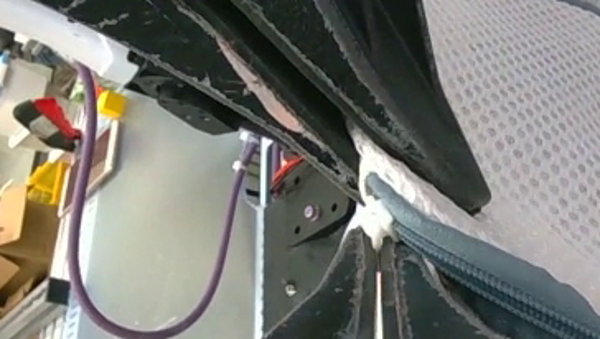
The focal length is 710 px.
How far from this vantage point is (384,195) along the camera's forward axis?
0.441 feet

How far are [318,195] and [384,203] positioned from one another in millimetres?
361

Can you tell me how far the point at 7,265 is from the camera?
300.7 centimetres

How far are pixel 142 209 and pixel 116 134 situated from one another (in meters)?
0.17

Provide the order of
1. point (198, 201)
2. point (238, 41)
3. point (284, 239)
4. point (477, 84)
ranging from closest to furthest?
point (238, 41), point (477, 84), point (284, 239), point (198, 201)

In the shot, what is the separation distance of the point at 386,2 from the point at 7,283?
3195 mm

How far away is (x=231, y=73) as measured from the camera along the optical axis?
0.438 feet

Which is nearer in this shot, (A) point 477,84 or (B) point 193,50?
(B) point 193,50

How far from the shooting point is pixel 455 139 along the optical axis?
140 mm

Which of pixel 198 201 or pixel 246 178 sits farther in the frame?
pixel 198 201

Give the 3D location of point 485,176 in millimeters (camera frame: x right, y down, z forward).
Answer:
(38, 2, 142)

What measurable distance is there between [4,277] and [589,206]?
3.18m

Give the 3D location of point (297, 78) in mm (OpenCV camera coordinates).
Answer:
(0, -17, 134)

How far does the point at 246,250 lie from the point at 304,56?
1.467 feet

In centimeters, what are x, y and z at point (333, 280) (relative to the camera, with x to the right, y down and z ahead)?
(0.6, 1.7, 11.1)

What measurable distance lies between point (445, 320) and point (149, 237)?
65.8 cm

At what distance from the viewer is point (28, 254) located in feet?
9.72

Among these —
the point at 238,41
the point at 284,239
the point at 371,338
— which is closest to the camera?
the point at 371,338

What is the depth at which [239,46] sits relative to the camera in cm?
12.9

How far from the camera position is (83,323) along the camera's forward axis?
2.594 feet

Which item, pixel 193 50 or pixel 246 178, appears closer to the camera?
pixel 193 50

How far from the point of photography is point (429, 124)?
13.6 centimetres

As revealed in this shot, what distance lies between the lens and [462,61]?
16.2 centimetres
